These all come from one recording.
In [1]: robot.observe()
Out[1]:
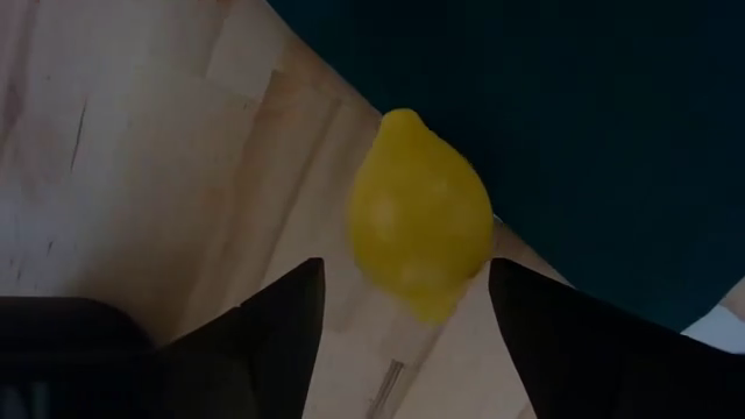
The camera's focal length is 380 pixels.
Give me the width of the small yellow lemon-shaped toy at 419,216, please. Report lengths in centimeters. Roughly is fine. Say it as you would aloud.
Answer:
Five centimetres.
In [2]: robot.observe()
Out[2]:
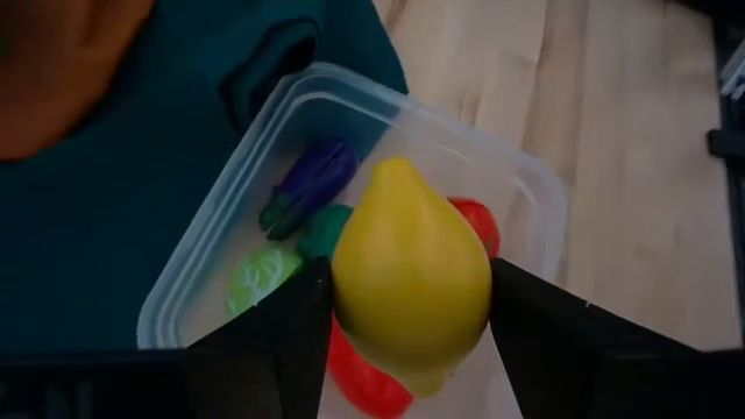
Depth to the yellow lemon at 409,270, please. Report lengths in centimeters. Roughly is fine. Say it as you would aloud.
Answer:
Nine centimetres.
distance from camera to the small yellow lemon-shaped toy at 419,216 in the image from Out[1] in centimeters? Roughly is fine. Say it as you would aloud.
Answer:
Ten centimetres.
